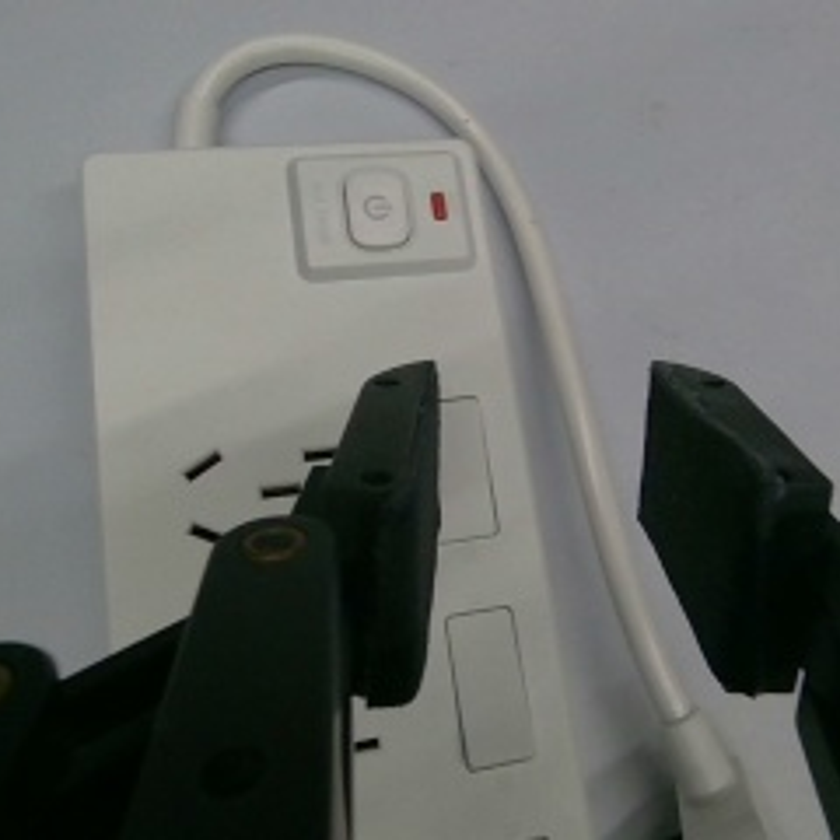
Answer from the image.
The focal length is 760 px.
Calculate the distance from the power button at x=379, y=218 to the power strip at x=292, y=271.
approx. 22mm
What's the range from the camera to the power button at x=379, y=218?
approx. 166mm
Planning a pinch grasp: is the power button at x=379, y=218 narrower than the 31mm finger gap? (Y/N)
Y
